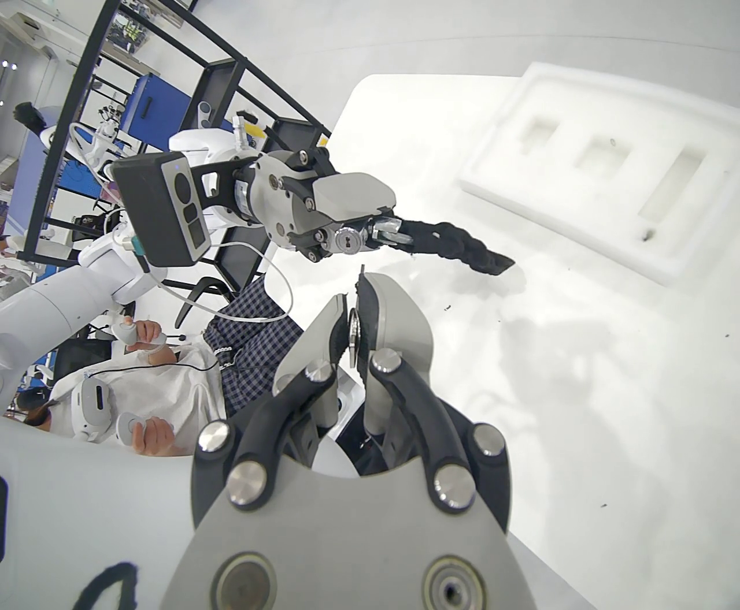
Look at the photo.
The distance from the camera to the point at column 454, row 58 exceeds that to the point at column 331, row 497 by 43.5 inches.
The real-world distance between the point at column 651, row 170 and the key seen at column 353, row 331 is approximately 16.8 inches.
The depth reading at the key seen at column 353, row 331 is 4.5 inches.
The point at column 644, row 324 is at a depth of 12.1 inches.
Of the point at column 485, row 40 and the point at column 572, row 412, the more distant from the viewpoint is the point at column 485, row 40.
